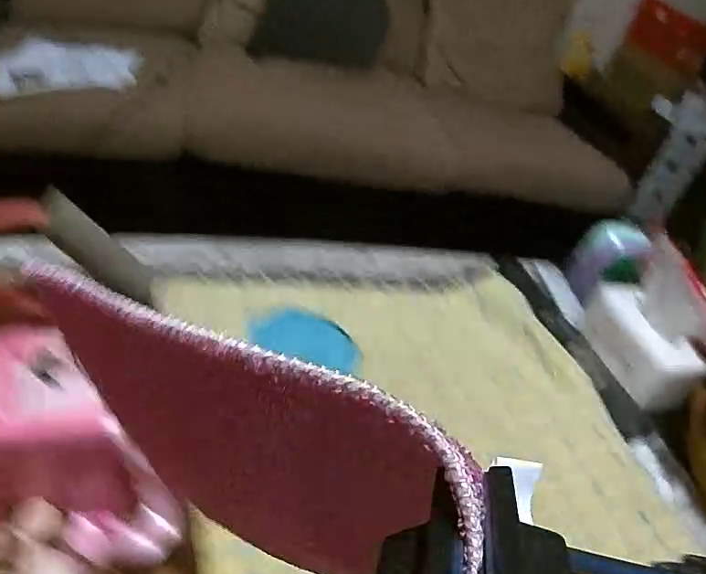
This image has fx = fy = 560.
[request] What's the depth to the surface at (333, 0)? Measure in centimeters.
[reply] About 136.2 centimeters.
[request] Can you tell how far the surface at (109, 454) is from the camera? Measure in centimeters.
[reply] Roughly 36.2 centimeters.
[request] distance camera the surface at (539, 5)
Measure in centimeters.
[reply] It's roughly 165.4 centimeters from the lens.
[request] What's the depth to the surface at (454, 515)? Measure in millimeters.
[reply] It's about 94 millimeters away.
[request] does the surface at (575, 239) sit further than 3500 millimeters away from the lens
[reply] No
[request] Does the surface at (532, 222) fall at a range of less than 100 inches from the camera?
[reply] Yes
